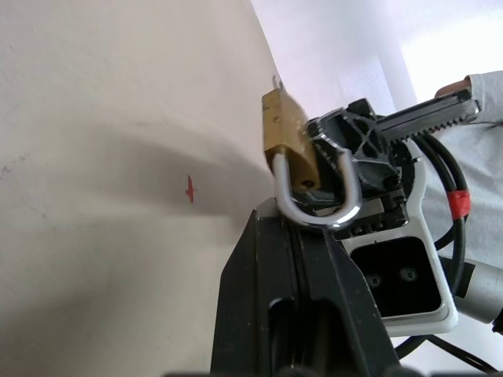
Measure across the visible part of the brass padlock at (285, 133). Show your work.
Real size ≈ 3.1 cm
Edge pixels: (275, 89), (298, 190)
Size in pixels = √((298 - 275)² + (190 - 89)²) = 104 px
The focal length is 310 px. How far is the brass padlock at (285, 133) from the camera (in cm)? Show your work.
Distance from the camera = focal length · real size / size in pixels = 310 · 3.1 / 104 = 9.2 cm
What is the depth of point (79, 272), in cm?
8.8
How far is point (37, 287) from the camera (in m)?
0.08
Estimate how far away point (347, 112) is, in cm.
10.8
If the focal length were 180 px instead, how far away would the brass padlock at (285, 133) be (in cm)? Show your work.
Distance from the camera = focal length · real size / size in pixels = 180 · 3.1 / 104 = 5.4 cm
